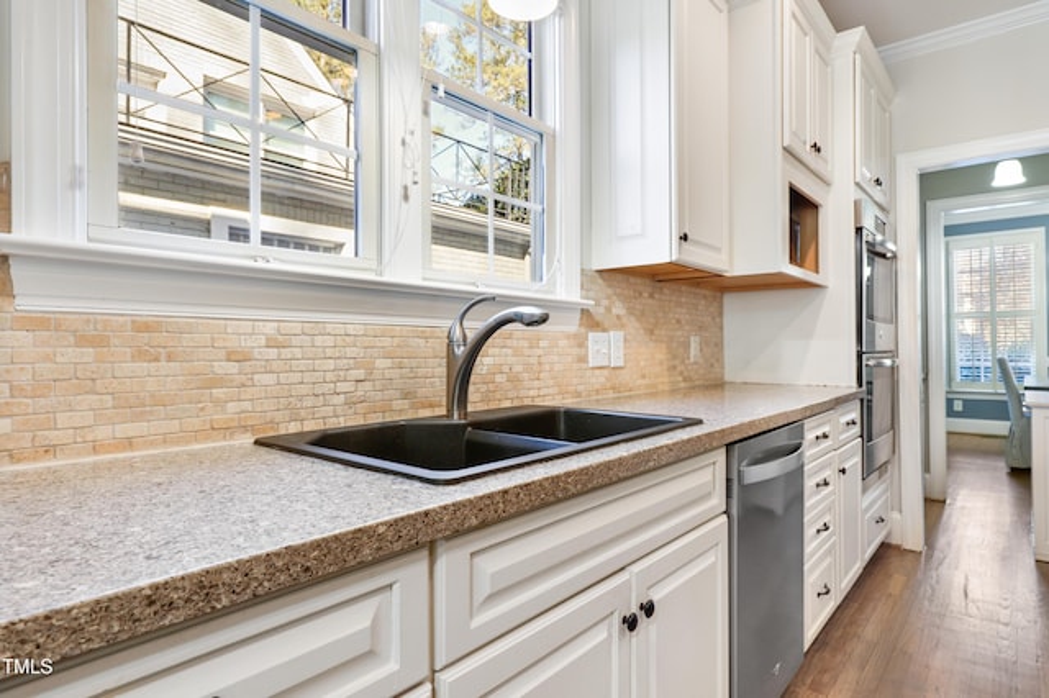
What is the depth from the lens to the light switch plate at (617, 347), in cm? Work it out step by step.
Edges: (616, 330), (617, 368)
Actual size parallel to the image plane ≈ 13.9 cm
Size in the image = √((617 - 616)² + (368 - 330)²) = 38 px
Focal length ≈ 580 px
Distance = focal length × actual size / size in the image = 580 × 13.9 / 38 = 212.2 cm
